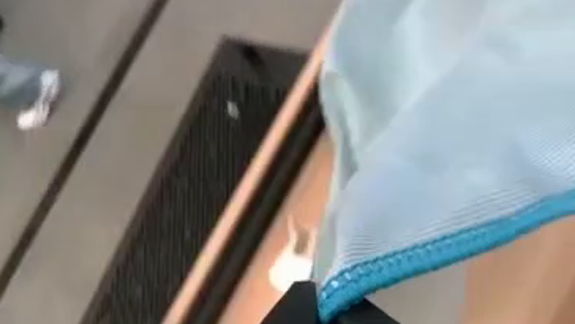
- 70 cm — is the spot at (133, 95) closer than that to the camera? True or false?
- false
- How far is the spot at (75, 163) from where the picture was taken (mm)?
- 1827 mm
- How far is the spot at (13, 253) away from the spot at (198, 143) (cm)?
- 135.9 cm
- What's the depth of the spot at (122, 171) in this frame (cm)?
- 170.6 cm
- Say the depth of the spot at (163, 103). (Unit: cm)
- 173.5 cm
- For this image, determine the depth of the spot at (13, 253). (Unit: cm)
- 180.8 cm
